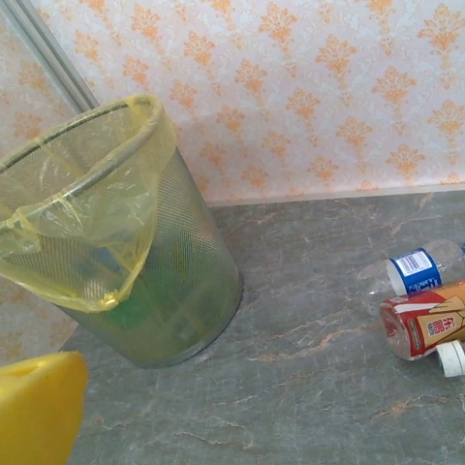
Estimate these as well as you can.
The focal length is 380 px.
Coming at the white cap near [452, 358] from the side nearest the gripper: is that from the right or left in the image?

left

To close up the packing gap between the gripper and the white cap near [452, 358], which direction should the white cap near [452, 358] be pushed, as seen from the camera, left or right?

left

